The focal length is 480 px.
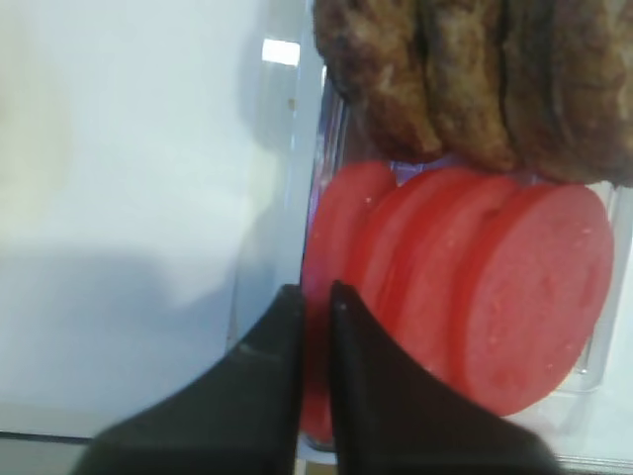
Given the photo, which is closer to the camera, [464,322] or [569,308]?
[464,322]

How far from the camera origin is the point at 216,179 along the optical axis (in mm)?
175

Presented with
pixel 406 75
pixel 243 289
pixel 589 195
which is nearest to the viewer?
pixel 406 75

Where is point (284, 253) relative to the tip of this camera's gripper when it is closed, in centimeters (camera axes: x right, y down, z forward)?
(-1.3, -1.4, 5.7)

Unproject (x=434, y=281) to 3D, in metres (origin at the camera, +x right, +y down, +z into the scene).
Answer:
(0.032, 0.016, 0.134)

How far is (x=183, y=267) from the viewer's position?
0.177m

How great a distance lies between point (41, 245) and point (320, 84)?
115 mm

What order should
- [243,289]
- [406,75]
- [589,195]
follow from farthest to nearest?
1. [243,289]
2. [589,195]
3. [406,75]

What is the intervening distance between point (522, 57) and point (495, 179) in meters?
0.034

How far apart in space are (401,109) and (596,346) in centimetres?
13.9

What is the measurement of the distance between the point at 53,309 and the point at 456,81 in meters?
0.155

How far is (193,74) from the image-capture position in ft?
0.557

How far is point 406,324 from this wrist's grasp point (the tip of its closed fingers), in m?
0.025

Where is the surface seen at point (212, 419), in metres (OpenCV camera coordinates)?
(-0.013, 0.025, 0.061)

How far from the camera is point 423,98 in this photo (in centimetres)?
13.1

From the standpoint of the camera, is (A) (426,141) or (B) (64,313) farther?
(B) (64,313)

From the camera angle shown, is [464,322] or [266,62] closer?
[464,322]

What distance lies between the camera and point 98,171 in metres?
0.171

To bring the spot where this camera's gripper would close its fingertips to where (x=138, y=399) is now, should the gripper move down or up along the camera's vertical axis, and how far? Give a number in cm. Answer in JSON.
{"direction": "down", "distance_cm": 4.0}

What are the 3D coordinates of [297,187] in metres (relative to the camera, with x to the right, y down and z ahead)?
(-0.008, -0.013, 0.177)

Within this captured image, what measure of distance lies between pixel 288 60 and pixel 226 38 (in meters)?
0.022

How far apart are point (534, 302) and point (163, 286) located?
0.128m

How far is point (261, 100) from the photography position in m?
0.173

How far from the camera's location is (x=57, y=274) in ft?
0.569

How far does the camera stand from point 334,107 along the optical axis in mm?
137

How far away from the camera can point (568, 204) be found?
0.151m

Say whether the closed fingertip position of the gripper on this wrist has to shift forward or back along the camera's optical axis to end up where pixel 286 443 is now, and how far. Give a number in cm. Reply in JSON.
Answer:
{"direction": "back", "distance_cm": 5.5}
